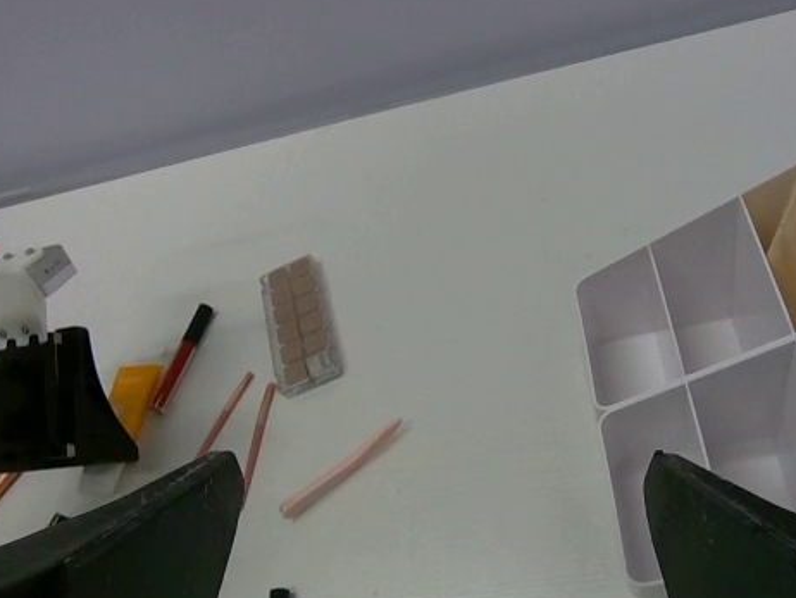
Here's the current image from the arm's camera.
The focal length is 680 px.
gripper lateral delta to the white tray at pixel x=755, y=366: right by 15.2 centimeters
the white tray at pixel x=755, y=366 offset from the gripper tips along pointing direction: 13.4 centimeters
